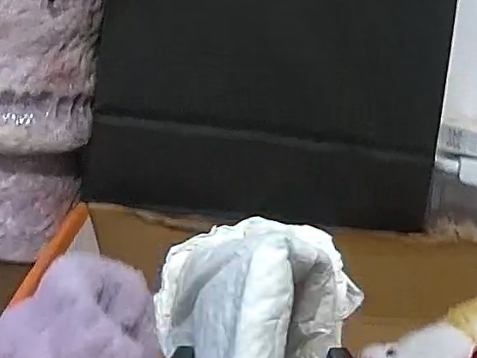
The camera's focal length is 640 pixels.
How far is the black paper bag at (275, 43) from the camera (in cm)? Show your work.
Real size ≈ 24.8 cm
Edge pixels: (104, 21), (447, 67)
Size in the image = √((447 − 104)² + (67 − 21)²) = 346 px
Distance from the camera = focal length × real size / size in the image = 640 × 24.8 / 346 = 45.9 cm
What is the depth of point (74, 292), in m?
0.224
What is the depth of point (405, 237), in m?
0.450
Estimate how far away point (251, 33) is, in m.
0.442
